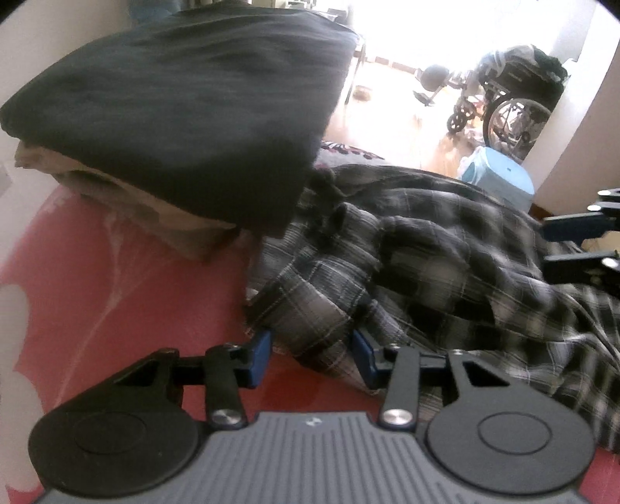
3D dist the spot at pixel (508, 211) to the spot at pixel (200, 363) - 35.2 cm
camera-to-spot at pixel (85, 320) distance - 17.3 cm
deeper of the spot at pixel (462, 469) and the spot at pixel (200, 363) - The spot at pixel (200, 363)
